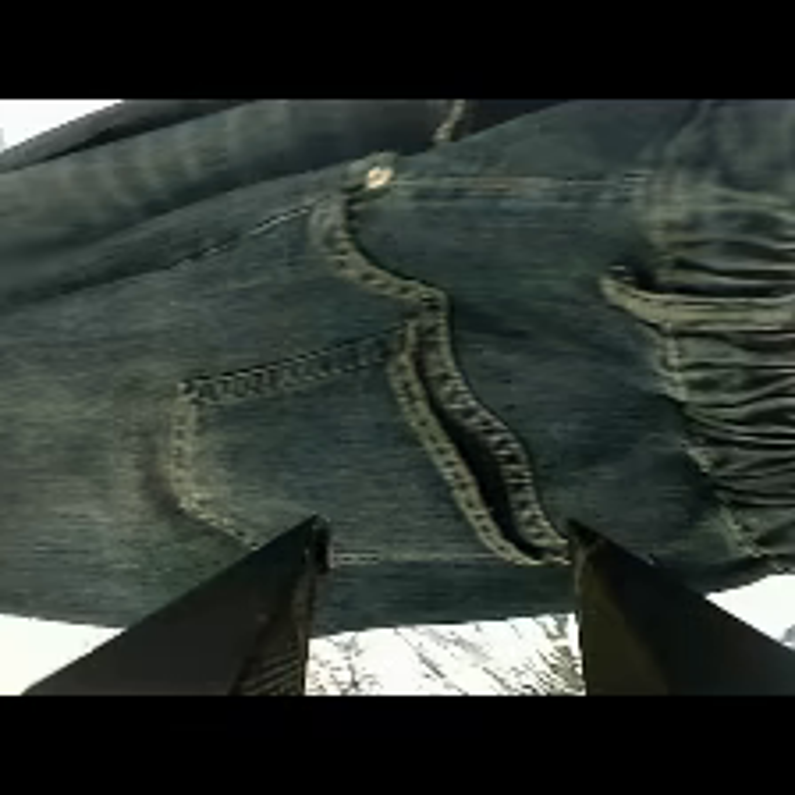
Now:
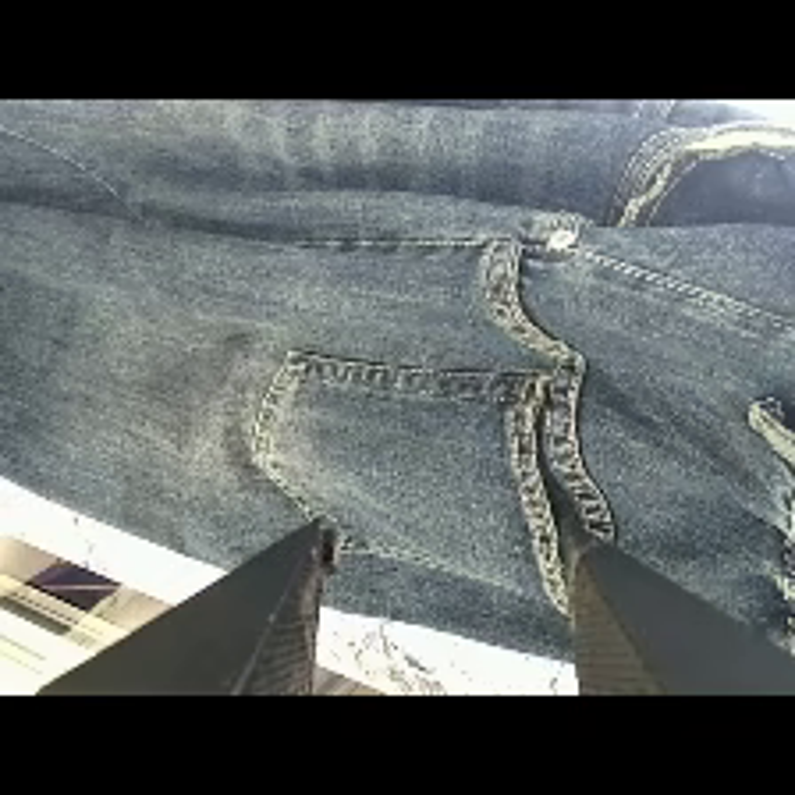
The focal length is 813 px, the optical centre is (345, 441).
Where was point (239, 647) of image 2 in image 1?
on the gripper
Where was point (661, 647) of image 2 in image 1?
on the gripper
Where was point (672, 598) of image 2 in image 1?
on the gripper
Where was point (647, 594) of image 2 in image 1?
on the gripper
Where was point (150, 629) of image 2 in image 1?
on the gripper
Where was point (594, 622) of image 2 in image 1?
on the gripper
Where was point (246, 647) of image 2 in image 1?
on the gripper
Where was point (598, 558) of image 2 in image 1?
on the gripper
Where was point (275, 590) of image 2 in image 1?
on the gripper
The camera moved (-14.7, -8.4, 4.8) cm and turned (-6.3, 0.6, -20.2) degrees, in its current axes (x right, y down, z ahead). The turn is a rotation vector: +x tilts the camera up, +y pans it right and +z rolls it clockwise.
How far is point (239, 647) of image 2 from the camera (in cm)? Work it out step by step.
In image 1: it moves with the camera, so can't triangulate
Depth ≈ 11.2 cm
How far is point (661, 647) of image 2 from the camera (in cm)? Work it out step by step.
In image 1: it moves with the camera, so can't triangulate
Depth ≈ 11.2 cm
